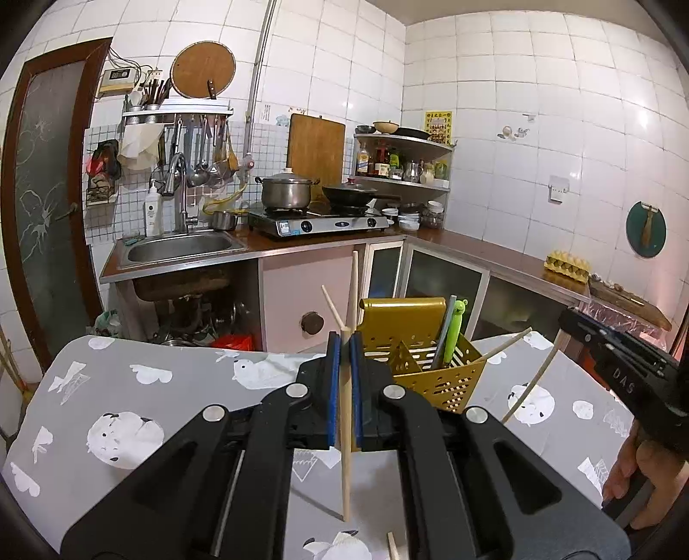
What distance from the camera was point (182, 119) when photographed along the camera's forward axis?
0.974 m

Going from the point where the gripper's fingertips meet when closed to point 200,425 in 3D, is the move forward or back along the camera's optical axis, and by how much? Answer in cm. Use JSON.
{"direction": "back", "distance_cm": 7.6}

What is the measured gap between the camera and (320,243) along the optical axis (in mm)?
1150

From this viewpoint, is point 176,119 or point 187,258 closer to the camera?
point 187,258

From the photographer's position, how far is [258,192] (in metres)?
1.440

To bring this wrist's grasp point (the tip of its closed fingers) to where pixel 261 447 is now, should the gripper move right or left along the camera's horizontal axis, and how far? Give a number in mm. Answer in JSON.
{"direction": "left", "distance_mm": 19}

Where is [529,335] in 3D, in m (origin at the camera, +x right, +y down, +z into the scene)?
(0.458, 0.151, 0.532)

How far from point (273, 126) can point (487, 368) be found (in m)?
1.579

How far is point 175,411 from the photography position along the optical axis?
0.267m

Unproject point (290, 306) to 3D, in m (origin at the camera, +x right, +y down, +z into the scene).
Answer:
(-0.248, 0.146, 1.212)

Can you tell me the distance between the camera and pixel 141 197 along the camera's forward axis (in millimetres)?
1023

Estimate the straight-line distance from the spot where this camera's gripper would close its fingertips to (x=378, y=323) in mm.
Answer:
167

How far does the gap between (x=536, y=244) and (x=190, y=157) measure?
212.4 cm

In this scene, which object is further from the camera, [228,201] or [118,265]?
[228,201]

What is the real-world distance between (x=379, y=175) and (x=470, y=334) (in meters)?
1.228

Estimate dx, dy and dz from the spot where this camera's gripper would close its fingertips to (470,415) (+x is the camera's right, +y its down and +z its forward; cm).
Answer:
(3.5, 0.4, -7.1)

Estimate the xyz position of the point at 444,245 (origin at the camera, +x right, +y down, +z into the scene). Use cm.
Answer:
(54.5, -15.7, 138.4)

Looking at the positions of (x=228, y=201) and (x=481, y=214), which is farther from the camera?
(x=481, y=214)

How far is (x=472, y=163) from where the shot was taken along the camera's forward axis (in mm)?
1667

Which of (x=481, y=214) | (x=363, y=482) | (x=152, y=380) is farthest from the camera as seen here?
(x=481, y=214)

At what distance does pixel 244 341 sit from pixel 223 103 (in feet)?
4.088

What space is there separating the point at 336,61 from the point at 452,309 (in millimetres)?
1940

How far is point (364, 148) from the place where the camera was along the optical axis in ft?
6.025

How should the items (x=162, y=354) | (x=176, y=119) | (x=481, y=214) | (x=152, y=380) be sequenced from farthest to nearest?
(x=481, y=214) → (x=176, y=119) → (x=162, y=354) → (x=152, y=380)

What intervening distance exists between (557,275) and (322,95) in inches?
71.28

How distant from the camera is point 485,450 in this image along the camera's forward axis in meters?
0.046

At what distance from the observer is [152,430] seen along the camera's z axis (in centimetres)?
22.5
